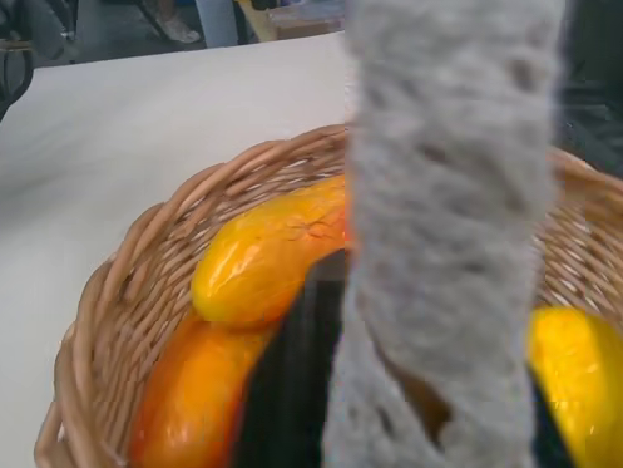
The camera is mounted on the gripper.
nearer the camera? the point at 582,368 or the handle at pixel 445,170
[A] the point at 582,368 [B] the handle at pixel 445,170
B
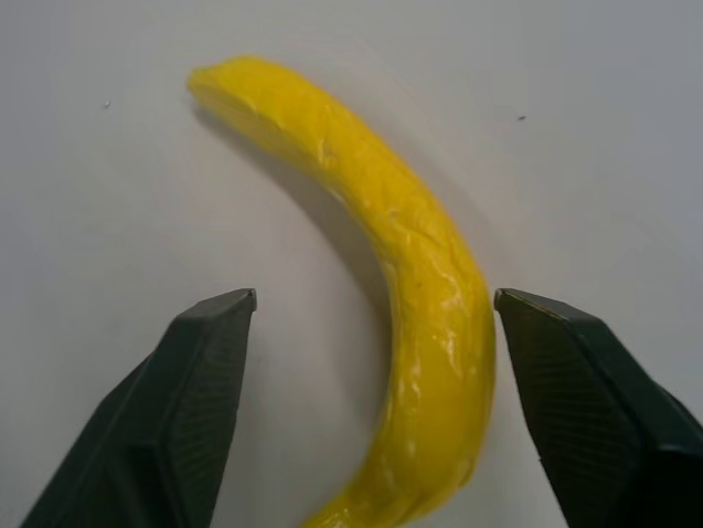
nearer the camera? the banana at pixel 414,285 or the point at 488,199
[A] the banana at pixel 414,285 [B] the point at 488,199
A
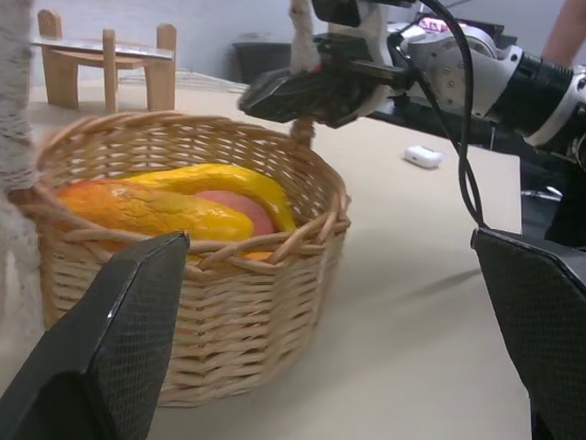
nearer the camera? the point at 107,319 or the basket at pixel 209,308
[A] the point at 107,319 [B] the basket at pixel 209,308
A
